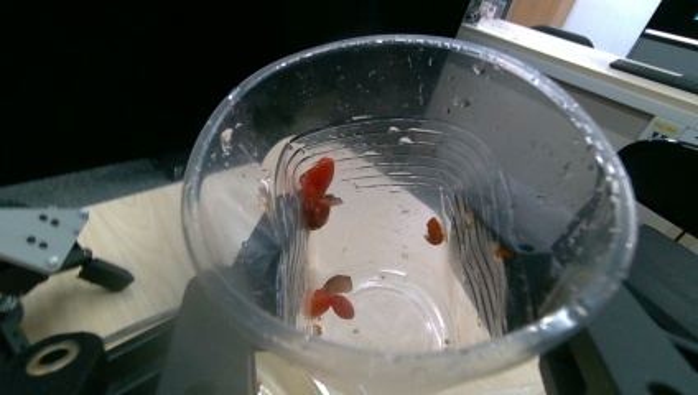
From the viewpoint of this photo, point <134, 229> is 41.5 cm away.
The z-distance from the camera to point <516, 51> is 154.5 cm.
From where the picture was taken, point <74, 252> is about 30.2 cm away.
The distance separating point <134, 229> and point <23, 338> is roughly 18.7 cm.
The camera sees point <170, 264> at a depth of 38.8 cm.
